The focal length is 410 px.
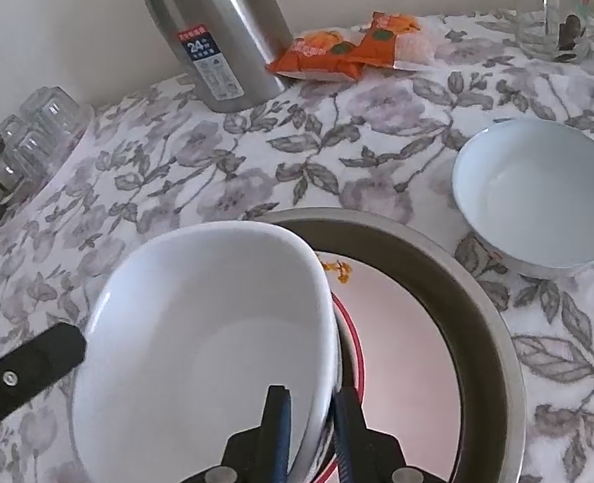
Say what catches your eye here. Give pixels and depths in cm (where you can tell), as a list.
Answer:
- clear glass mug (551, 0)
- round metal tray (490, 354): 16.1 cm
- steel thermal jug (211, 21): 36.1 cm

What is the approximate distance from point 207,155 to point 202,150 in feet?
0.043

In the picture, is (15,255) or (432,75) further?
(15,255)

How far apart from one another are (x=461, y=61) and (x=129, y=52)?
496mm

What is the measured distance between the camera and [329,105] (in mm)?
395

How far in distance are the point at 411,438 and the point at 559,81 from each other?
350 millimetres

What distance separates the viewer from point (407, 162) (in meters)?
0.317

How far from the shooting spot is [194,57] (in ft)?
1.297

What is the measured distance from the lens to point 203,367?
0.530ft

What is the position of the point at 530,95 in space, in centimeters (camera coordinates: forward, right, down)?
(31.5, 21.0, -14.0)

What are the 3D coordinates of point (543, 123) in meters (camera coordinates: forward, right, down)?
(0.231, 0.162, -0.084)

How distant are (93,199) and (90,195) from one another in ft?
0.047

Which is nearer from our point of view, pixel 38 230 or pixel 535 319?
pixel 535 319

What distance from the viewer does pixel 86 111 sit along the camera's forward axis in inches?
23.66

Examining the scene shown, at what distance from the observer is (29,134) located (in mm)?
506

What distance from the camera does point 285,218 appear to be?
0.244 m

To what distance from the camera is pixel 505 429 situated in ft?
0.459

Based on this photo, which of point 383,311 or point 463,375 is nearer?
point 463,375
